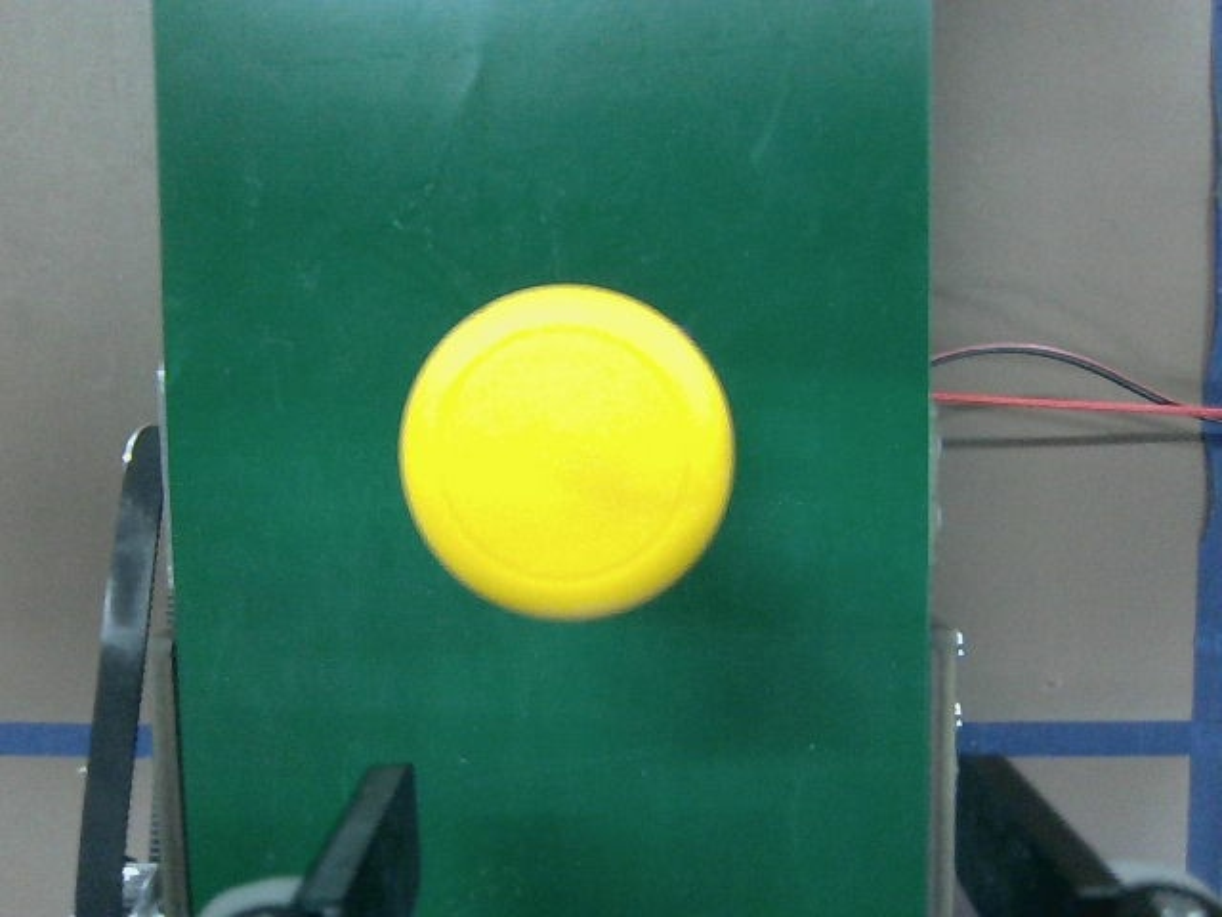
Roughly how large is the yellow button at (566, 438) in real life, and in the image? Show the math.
Physical size ≈ 5.2 cm
Edges: (566, 285), (566, 619)
Size in the image = 619 - 285 = 334 px
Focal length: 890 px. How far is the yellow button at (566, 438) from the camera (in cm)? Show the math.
Distance from the camera = focal length · physical size / size in the image = 890 · 5.2 / 334 = 13.9 cm
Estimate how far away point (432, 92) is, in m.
0.170
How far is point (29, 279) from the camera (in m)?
0.248
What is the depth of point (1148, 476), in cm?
23.9
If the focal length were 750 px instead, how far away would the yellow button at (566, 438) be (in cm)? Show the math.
Distance from the camera = focal length · physical size / size in the image = 750 · 5.2 / 334 = 11.7 cm
